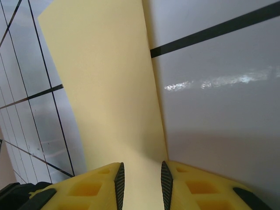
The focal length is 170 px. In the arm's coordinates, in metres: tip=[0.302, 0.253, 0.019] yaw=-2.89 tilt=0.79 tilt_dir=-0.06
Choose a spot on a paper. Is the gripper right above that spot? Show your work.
Paper: pixel (110, 87)
Going straight down, the gripper lands at: (153, 164)
Gap right in the picture ≈ -0.035 m
Gap up in the picture ≈ 0.042 m
Picture right, in the arm's axes = (cos(yaw), sin(yaw)) = (cos(-2.89), sin(-2.89)) = (-0.969, -0.249)
Picture up, in the arm's axes = (-sin(yaw), cos(yaw)) = (0.249, -0.969)
Move = gap right · picture right + gap up · picture up = -0.035 · (-0.969, -0.249) + 0.042 · (0.249, -0.969) = (0.044, -0.032) m
Goal = tip + move = (0.302, 0.253) + (0.044, -0.032) = (0.346, 0.221) m
Length of the move = √(0.044² + (-0.032)²) = 0.054 m
Lined up (within 0.02 m)? 0.054 ≥ 0.02, so no
